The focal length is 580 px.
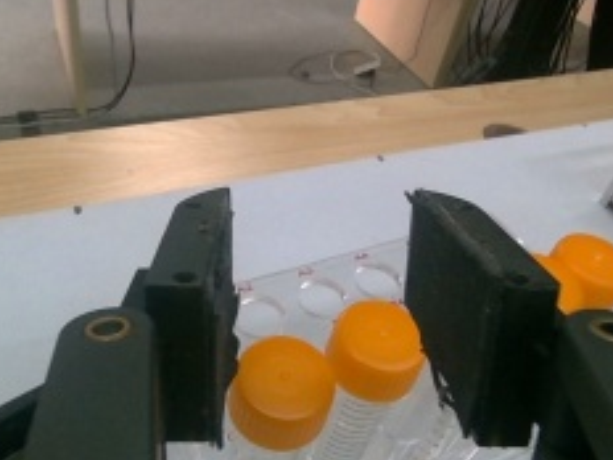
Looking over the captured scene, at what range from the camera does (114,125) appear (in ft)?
4.970

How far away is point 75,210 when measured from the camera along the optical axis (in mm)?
306

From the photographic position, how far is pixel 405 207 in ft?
1.180

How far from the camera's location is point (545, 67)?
151.8 centimetres

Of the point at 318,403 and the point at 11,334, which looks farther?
the point at 11,334

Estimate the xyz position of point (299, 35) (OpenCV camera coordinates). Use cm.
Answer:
(-2.9, -71.9, 213.0)

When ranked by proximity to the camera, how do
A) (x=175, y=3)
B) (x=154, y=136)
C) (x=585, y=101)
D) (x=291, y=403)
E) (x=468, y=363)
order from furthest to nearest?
(x=175, y=3) > (x=585, y=101) > (x=154, y=136) > (x=291, y=403) > (x=468, y=363)

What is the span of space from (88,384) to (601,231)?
1.248 ft

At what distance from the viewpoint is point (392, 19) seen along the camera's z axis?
6.786ft

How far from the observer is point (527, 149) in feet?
1.434

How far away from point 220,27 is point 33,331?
6.552 ft

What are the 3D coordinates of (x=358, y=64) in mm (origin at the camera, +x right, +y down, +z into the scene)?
(175, -577, 2025)

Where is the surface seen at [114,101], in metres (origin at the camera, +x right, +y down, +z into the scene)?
(-0.545, -0.363, 1.591)

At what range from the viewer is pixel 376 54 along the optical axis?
2.115 metres

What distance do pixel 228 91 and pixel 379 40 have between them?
29.17 inches

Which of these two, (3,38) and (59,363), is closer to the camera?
(59,363)

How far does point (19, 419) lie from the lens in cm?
6.5

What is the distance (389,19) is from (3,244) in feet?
6.636

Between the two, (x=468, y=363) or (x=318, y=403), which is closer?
(x=468, y=363)

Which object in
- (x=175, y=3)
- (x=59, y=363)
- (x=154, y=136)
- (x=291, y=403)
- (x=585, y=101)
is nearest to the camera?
(x=59, y=363)

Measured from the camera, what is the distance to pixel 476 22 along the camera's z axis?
1.774 meters

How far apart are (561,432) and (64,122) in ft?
5.269

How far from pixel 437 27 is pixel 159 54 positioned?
0.890 m
